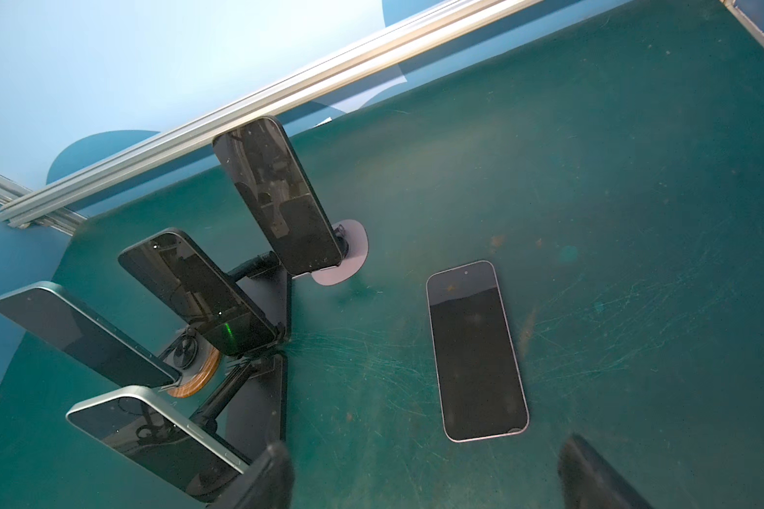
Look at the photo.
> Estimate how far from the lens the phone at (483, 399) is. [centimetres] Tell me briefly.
It's about 28.0 cm away.
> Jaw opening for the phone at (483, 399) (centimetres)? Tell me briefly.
7.1 cm
